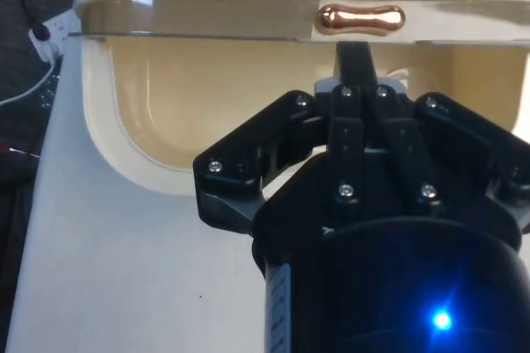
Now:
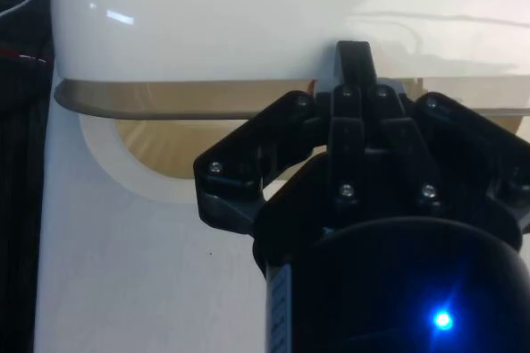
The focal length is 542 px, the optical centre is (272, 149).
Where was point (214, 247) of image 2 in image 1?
[204, 287]
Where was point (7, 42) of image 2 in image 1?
[0, 136]
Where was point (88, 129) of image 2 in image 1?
[91, 109]
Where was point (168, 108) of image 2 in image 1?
[183, 22]
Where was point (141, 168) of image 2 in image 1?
[141, 152]
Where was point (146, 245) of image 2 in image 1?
[131, 283]
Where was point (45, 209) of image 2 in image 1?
[27, 240]
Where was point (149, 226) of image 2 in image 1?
[137, 261]
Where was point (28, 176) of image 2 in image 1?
[2, 271]
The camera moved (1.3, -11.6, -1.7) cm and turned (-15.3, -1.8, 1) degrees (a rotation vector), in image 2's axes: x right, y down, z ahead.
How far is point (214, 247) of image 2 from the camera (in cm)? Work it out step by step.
Same point in image 1: (204, 287)
Lens distortion: small
With the camera's turn undone = (204, 287) rotated by (15.3, 1.8, -1) degrees = (224, 140)
Shift in y = 140 − 247 = -107 px
Pixels from centre = 140 − 149 = -9 px
Depth = (focal length × move down − pixels from centre × move ahead) / shift = (542 × (-11.6) − (-9) × (-1.7)) / (-107) = (-6287.2 − 15.3) / (-107) = -6302.5 / (-107) = 58.9 cm
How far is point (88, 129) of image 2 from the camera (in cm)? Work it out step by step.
Same point in image 1: (91, 109)
Lens distortion: small
With the camera's turn undone = (91, 109) rotated by (15.3, 1.8, -1) degrees = (98, -39)
Shift in y = -39 − 129 = -168 px
Pixels from centre = -39 − 149 = -188 px
Depth = (focal length × move down − pixels from centre × move ahead) / shift = (542 × (-11.6) − (-188) × (-1.7)) / (-168) = (-6287.2 − 319.6) / (-168) = -6606.8 / (-168) = 39.3 cm
